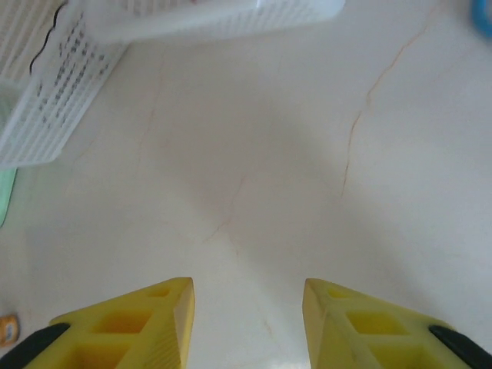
Sideways move to line up with the blue stethoscope near <479, 15>, please. Report lengths in centimeters. Approximately 16.0 cm to the right.
Estimate the distance between the fingertips and the white perforated plastic basket near <43, 103>. Report lengths in centimeters. About 41.1 cm straight-line.
As viewed from the wrist camera, by how much is the blue stethoscope near <479, 15> above or below the gripper's line in centimeters? Looks like 8.3 cm up.
